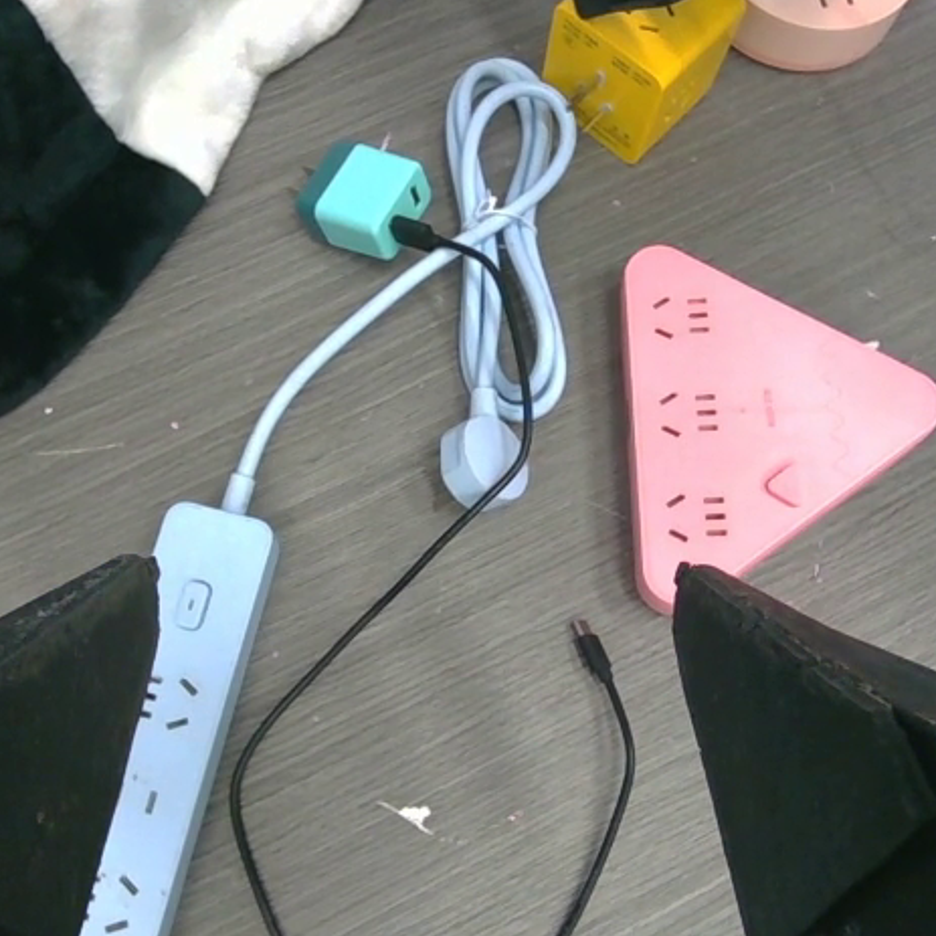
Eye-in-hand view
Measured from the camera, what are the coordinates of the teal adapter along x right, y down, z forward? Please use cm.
-2.6, -12.0, 36.9
